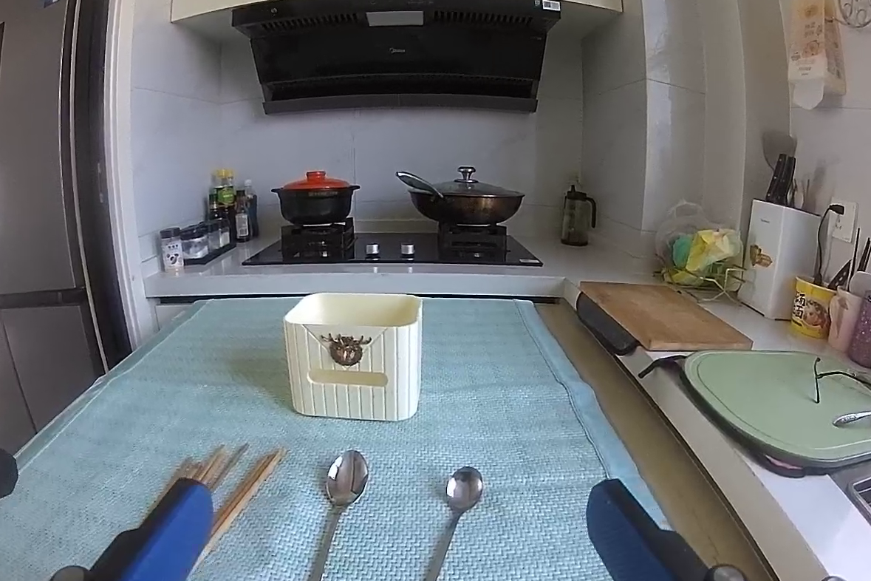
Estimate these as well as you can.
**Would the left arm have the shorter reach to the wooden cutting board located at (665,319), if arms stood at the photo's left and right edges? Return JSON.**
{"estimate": "no"}

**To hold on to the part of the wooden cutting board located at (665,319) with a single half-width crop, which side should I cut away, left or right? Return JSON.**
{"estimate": "left"}

